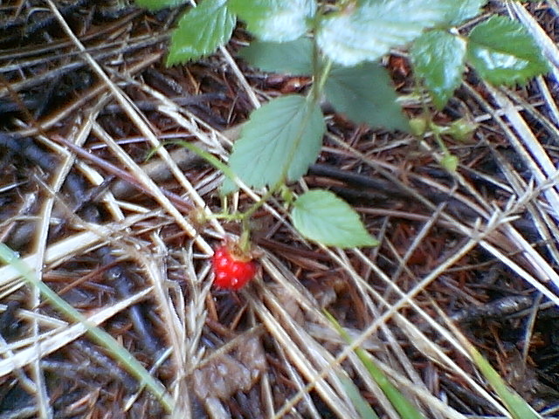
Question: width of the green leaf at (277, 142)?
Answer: Around 0.024 m

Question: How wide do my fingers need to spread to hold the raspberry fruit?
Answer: Around 0.013 m

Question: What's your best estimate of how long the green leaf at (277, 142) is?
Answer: Around 0.039 m

